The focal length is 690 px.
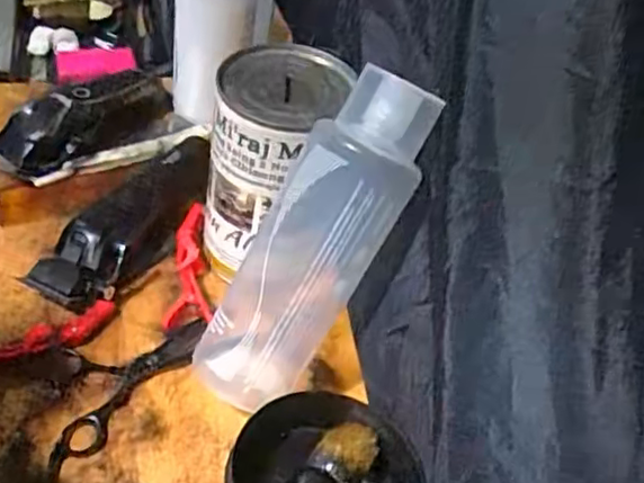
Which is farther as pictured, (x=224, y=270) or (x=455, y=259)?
(x=224, y=270)

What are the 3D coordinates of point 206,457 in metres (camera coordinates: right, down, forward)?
(-0.066, 0.126, 0.390)

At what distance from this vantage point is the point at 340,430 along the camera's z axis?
1.259ft

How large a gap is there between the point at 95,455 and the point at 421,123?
9.96 inches

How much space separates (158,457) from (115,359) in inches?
2.88

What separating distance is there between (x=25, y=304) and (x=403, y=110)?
27.1cm

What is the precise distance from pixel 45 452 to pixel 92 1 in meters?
1.084

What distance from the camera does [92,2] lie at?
4.141ft

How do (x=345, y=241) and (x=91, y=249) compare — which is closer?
(x=345, y=241)

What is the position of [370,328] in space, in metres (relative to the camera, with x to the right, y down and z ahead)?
(0.028, 0.052, 0.417)

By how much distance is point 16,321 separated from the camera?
1.419 feet

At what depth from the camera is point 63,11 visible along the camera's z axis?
1.238 metres

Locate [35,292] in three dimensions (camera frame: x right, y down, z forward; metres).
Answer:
(-0.193, 0.034, 0.445)

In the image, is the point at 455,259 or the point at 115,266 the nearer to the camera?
the point at 455,259

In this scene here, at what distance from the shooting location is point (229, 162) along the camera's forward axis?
0.420 meters

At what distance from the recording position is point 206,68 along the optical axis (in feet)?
1.874

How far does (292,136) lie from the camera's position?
39.0 cm

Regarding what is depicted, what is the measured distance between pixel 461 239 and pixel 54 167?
0.310m

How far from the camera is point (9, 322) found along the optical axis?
431 millimetres

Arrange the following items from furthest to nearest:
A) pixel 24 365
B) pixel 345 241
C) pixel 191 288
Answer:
pixel 191 288 > pixel 24 365 > pixel 345 241

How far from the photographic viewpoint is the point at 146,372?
419 mm

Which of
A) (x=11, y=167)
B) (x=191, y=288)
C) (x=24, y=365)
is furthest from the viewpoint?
(x=11, y=167)

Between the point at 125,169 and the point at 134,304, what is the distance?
12.9 cm
